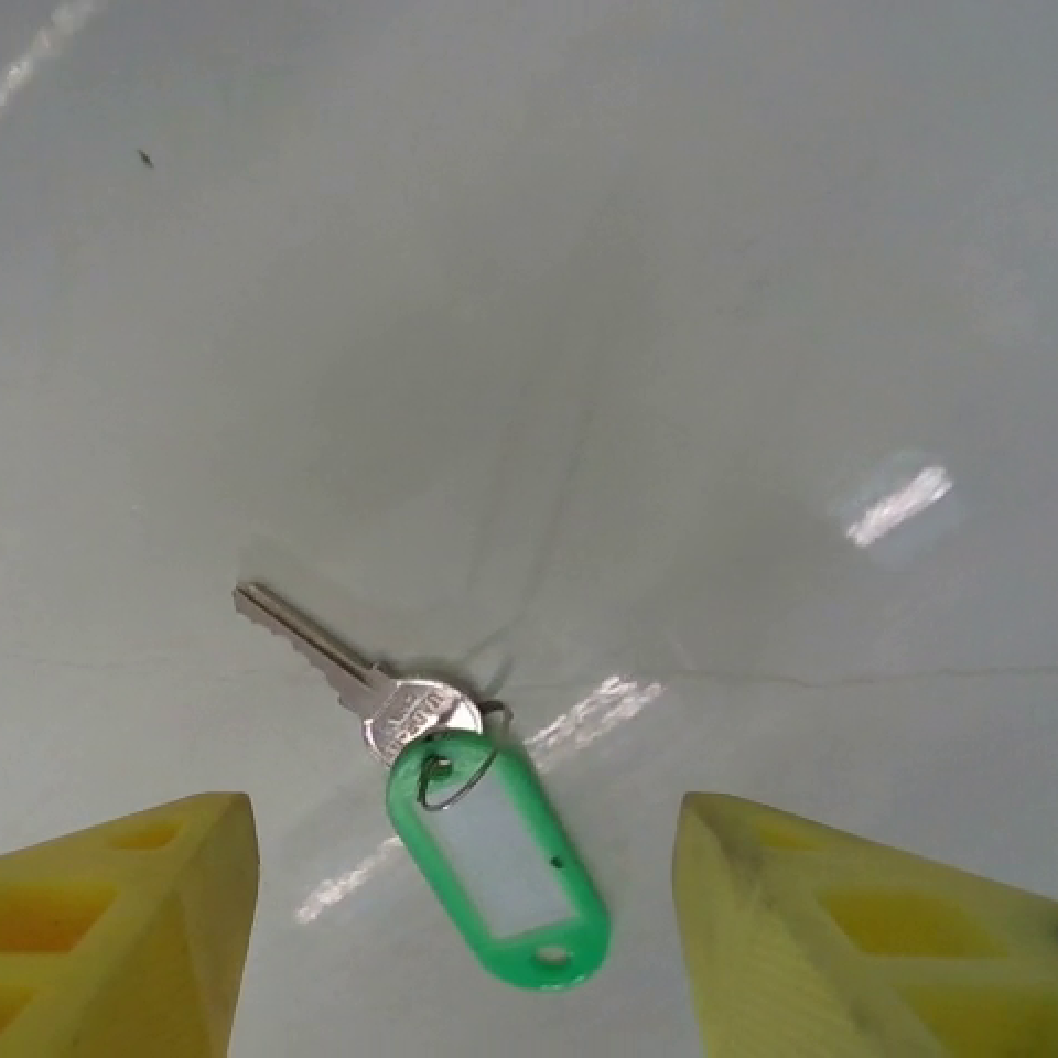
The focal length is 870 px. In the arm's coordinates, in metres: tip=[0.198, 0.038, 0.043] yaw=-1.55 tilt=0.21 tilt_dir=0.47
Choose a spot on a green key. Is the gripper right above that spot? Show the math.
Green key: at (494, 862)
Where the gripper would land: (488, 699)
Offset right in the image ≈ 0.001 m
Offset up in the image ≈ -0.027 m
Image right, in the arm's axes = (cos(yaw), sin(yaw)) = (cos(-1.55), sin(-1.55)) = (0.021, -1.000)
Image up, in the arm's axes = (-sin(yaw), cos(yaw)) = (1.000, 0.021)
Move = offset right × image right + offset up × image up = 0.001 × (0.021, -1.000) + (-0.027) × (1.000, 0.021) = (-0.027, -0.002) m
New position = tip + move = (0.198, 0.038) + (-0.027, -0.002) = (0.171, 0.036) m
Distance to move = √((-0.027)² + (-0.002)²) = 0.027 m
Lined up (within 0.02 m)? 0.027 ≥ 0.02, so no
